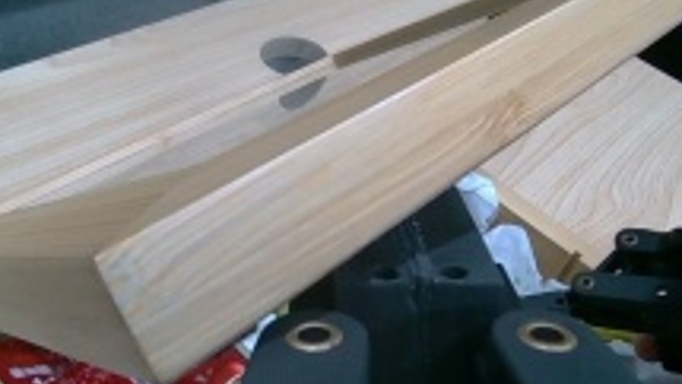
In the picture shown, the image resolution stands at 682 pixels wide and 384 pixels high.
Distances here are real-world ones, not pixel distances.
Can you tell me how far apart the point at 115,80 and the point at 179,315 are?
40.9cm

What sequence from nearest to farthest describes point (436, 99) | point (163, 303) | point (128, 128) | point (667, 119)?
point (163, 303) < point (436, 99) < point (128, 128) < point (667, 119)

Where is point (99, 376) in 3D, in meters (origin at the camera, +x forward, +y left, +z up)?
(0.226, 0.080, -0.061)

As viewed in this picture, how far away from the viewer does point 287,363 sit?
0.226ft

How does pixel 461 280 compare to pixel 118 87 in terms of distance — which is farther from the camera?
pixel 118 87

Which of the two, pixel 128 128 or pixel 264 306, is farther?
pixel 128 128

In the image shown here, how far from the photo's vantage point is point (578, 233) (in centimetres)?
41.8

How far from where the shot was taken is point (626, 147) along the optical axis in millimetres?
486

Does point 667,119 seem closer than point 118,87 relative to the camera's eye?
No

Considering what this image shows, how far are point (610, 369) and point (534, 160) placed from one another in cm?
40.7

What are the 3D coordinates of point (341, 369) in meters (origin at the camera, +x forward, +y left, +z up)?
(0.067, 0.000, -0.017)

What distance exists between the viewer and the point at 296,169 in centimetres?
7.4

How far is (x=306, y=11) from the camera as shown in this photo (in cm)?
54.2

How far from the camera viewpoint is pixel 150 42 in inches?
18.86

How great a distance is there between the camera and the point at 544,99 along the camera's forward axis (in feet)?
0.327

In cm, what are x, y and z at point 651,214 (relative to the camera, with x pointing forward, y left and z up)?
(44.1, -19.7, -1.4)

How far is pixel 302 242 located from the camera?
7.4cm

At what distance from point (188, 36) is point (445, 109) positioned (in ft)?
1.422

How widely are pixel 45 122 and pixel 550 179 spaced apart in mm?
316

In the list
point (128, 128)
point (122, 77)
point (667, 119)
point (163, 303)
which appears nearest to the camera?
point (163, 303)

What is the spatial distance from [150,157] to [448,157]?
0.215 metres

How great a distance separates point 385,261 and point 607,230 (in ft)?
1.219

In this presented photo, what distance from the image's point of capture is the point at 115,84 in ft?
1.447
